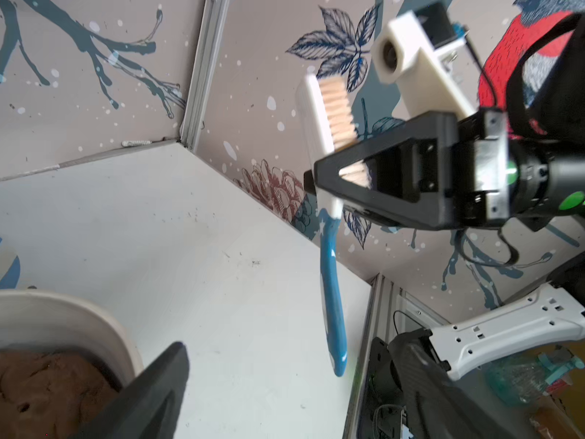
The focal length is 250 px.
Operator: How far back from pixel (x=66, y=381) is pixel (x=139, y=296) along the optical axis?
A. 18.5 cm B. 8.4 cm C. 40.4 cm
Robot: A
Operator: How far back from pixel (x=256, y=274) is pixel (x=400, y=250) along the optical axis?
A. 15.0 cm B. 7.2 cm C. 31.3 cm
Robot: A
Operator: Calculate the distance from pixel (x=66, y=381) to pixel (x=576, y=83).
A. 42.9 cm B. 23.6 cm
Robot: A
